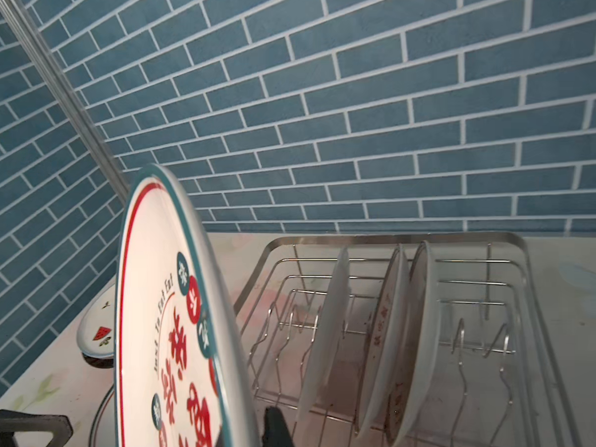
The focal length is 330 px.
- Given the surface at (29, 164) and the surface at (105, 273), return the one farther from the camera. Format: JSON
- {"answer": "surface at (105, 273)"}
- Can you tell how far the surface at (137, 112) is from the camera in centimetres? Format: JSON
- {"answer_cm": 70.5}
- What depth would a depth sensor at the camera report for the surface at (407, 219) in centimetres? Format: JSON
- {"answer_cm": 63.1}
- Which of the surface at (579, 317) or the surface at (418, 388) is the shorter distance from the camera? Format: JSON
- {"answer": "surface at (418, 388)"}
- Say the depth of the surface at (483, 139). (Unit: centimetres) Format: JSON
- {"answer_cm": 51.4}
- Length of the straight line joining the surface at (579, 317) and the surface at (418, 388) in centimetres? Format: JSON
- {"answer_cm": 26.8}
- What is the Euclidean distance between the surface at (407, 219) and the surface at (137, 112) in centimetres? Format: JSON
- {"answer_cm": 59.6}
